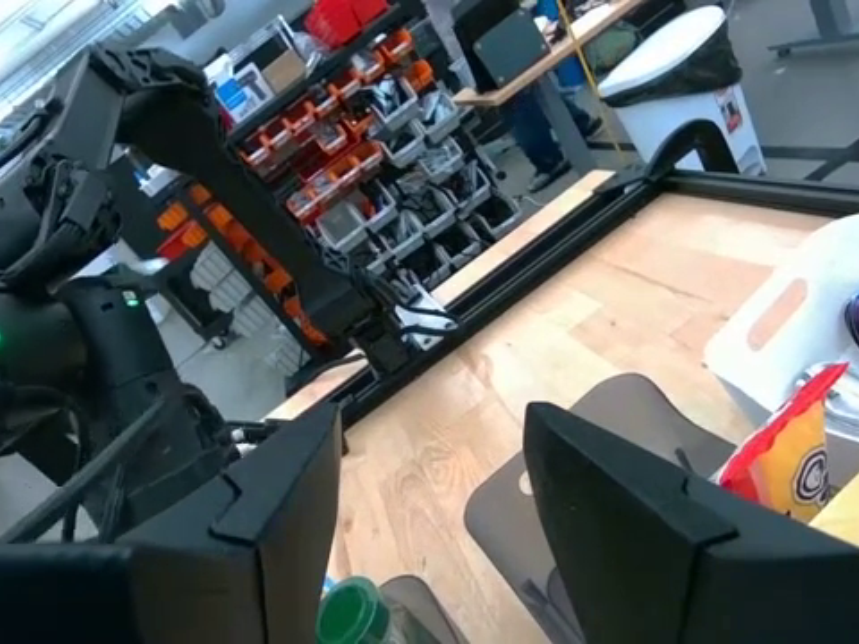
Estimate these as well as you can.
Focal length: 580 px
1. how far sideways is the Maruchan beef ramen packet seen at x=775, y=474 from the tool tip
Right 13.0 centimetres
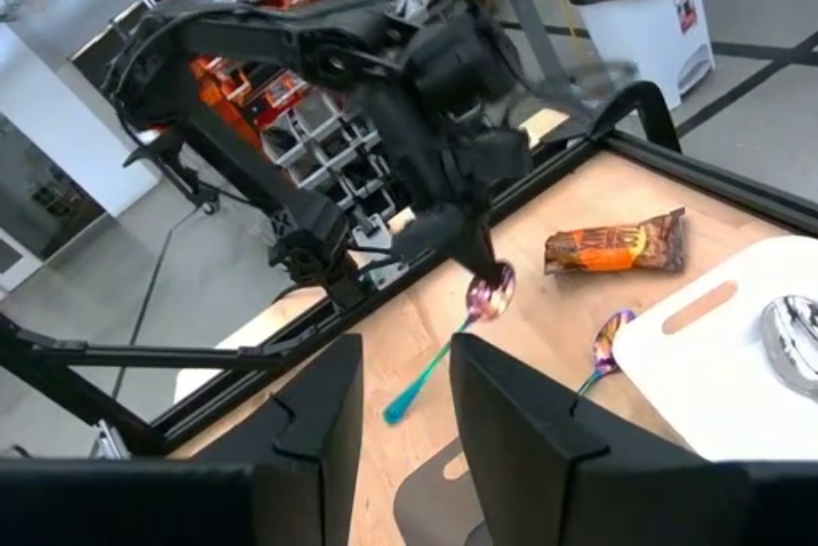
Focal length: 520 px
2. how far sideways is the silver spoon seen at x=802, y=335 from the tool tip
Right 27.7 centimetres
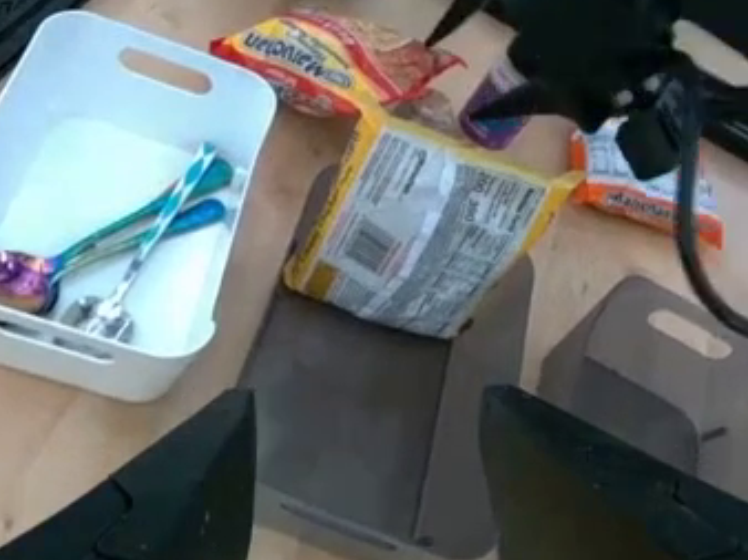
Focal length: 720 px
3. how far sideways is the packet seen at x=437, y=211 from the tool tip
Right 6.2 centimetres
